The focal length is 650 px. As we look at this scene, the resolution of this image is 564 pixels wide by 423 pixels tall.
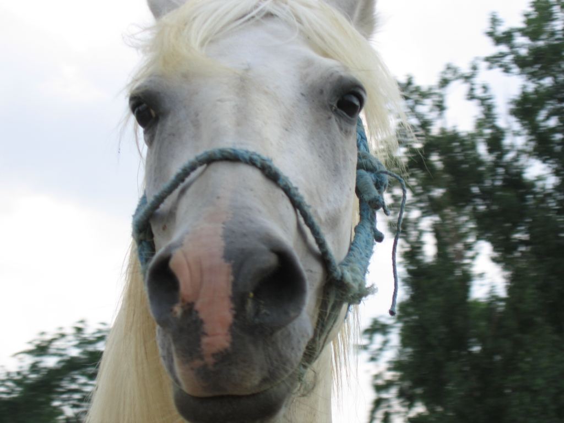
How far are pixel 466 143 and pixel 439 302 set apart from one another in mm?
1317

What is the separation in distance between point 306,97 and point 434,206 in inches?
119

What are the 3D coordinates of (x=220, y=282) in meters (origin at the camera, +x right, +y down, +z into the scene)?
(-0.14, 0.16, 1.42)

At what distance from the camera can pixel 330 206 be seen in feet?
6.43

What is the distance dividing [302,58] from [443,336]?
284cm

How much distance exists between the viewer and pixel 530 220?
4750mm

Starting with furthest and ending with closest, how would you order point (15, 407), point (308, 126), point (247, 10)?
1. point (15, 407)
2. point (247, 10)
3. point (308, 126)

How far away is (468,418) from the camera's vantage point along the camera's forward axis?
4184mm

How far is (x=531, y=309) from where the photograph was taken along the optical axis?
4406 mm

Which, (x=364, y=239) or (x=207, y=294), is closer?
(x=207, y=294)

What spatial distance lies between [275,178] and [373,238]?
67cm

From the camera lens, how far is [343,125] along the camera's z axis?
2148mm

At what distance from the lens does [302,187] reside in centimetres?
183

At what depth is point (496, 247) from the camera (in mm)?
4730

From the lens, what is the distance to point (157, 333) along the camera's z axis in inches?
65.7

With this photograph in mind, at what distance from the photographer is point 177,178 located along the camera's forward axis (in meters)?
1.73

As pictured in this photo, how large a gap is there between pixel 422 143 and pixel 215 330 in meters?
3.92

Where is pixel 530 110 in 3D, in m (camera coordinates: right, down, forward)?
(1.95, -0.79, 5.07)

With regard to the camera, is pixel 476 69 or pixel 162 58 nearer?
pixel 162 58

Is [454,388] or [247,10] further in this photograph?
[454,388]

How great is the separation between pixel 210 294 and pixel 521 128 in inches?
170

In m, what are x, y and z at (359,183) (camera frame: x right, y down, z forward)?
(0.28, -0.10, 2.34)

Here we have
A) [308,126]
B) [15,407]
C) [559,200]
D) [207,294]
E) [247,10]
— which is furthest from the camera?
[559,200]
